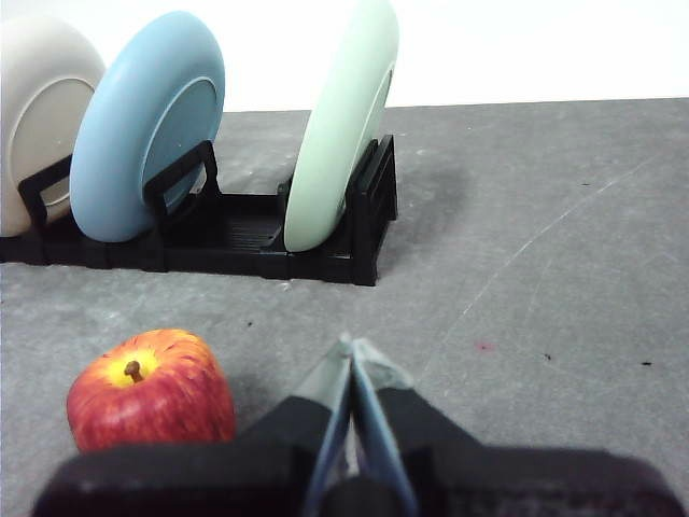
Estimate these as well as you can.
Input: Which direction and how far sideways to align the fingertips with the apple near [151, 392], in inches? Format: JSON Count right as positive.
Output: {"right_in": -3.3}
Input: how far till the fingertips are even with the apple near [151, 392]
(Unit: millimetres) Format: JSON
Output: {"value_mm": 56}
